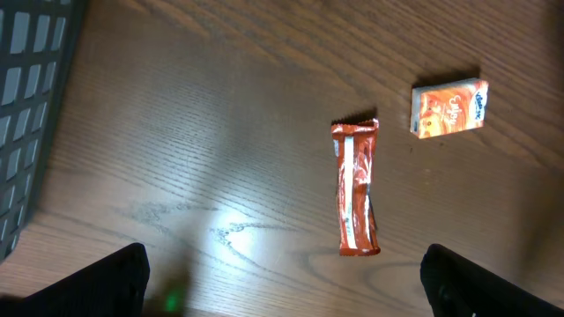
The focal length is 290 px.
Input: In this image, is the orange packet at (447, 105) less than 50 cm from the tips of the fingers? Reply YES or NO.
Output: YES
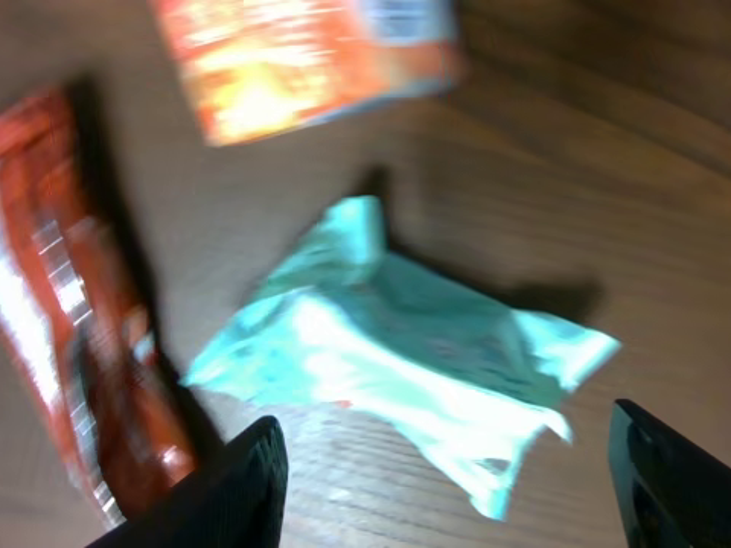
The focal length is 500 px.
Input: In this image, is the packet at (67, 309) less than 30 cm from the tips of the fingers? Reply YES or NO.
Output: YES
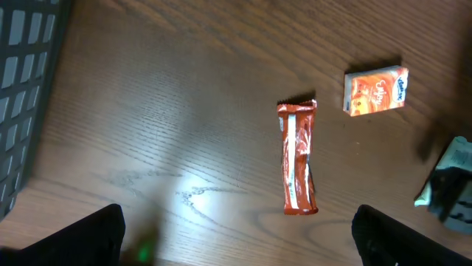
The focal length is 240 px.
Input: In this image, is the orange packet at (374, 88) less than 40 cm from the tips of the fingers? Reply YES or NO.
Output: YES
